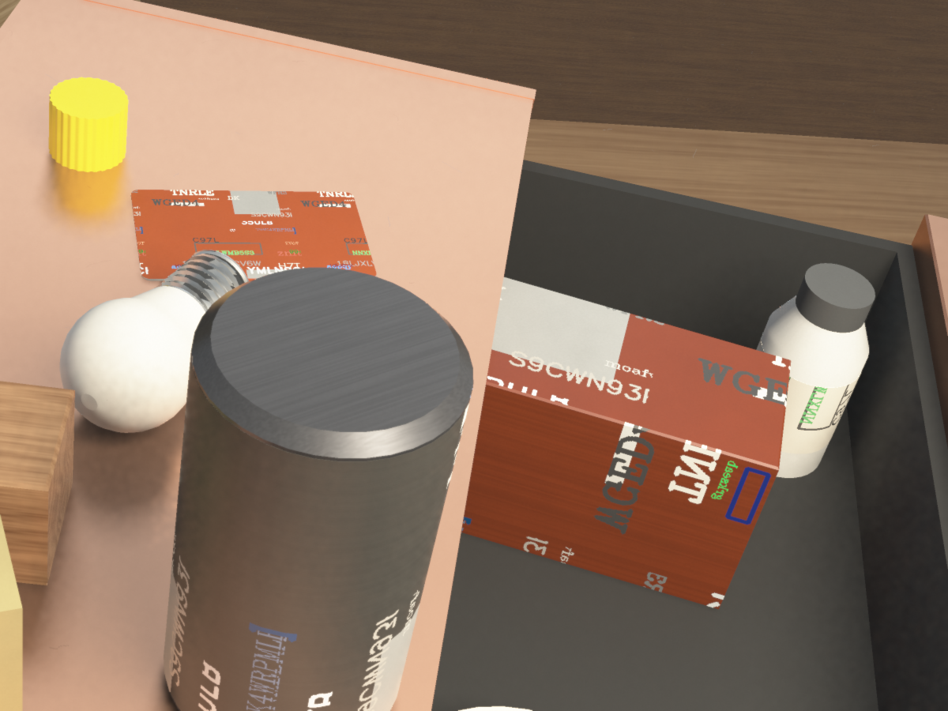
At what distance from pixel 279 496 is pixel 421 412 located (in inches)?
1.45

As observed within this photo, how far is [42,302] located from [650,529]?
0.24 m

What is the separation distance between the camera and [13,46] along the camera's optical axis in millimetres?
660

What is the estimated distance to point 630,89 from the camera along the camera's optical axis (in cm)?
294.8

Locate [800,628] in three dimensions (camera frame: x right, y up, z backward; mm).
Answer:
(131, -109, -632)

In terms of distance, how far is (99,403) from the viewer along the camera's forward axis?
479 mm

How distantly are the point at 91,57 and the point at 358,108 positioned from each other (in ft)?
0.37

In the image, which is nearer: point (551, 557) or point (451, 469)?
point (451, 469)

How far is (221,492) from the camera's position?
362 mm

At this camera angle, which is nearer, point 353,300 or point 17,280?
point 353,300

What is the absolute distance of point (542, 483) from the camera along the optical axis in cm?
61.0

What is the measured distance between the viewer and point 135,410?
0.48 metres

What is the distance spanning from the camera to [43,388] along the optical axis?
454 millimetres

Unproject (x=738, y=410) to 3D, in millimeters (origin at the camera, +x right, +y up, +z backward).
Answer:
(100, -21, -600)

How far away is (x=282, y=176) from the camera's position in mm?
625

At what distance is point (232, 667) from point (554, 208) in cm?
37.1

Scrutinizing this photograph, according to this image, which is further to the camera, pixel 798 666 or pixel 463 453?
pixel 798 666
